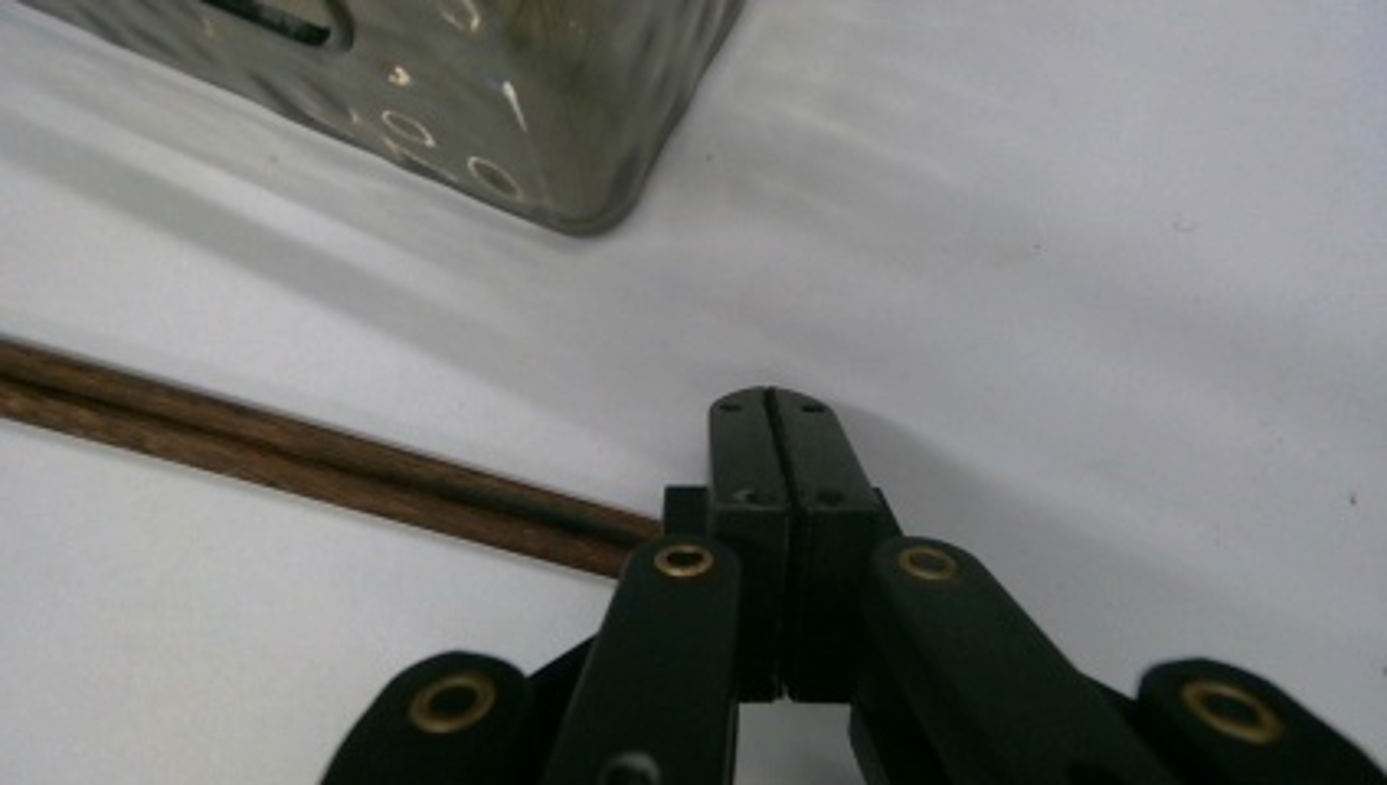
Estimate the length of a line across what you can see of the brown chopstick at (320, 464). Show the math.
Physical size ~ 1.1 cm
Opposite edges: (312, 495), (330, 429)
Size in pixels = sqrt((330 - 312)**2 + (495 - 429)**2) = 68 px
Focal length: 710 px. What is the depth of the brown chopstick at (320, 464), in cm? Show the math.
Distance = focal length * physical size / size in pixels = 710 * 1.1 / 68 = 11.5 cm
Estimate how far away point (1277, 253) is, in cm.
12.4
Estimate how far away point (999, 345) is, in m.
0.120
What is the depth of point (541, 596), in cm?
9.3
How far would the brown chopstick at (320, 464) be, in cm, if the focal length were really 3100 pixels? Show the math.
Distance = focal length * physical size / size in pixels = 3100 * 1.1 / 68 = 50.1 cm
